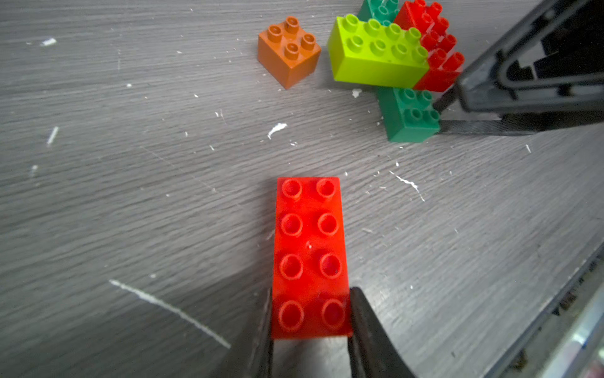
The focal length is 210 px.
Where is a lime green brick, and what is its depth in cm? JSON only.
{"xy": [378, 55], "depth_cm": 13.3}
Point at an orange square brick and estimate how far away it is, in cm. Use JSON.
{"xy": [288, 48], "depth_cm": 13.8}
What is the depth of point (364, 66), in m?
0.134
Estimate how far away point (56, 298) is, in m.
0.084
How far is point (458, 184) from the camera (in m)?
0.167
